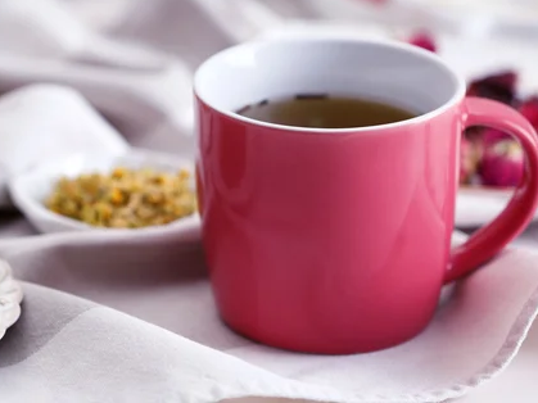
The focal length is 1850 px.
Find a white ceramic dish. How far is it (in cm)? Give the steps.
Pixel: (81, 164)
Endpoints: (9, 191), (197, 214)
Size in the image = √((197 − 9)² + (214 − 191)²) = 189 px
Actual size ≈ 7.3 cm
Depth = focal length × actual size / size in the image = 1850 × 7.3 / 189 = 71.5 cm
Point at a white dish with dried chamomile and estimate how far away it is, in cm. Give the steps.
Pixel: (111, 195)
Endpoints: (10, 194), (194, 195)
Size in the image = √((194 − 10)² + (195 − 194)²) = 184 px
Actual size ≈ 6.9 cm
Depth = focal length × actual size / size in the image = 1850 × 6.9 / 184 = 69.4 cm
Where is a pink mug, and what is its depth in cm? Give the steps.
Pixel: (340, 193)
Endpoints: (212, 285), (489, 100)
Size in the image = √((489 − 212)² + (285 − 100)²) = 333 px
Actual size ≈ 11.0 cm
Depth = focal length × actual size / size in the image = 1850 × 11.0 / 333 = 61.1 cm
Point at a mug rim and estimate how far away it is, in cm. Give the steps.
Pixel: (337, 39)
Endpoints: (193, 80), (465, 85)
Size in the image = √((465 − 193)² + (85 − 80)²) = 272 px
Actual size ≈ 9.0 cm
Depth = focal length × actual size / size in the image = 1850 × 9.0 / 272 = 61.2 cm
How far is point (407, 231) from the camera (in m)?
0.603
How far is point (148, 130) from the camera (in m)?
0.790
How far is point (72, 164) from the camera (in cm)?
72.7
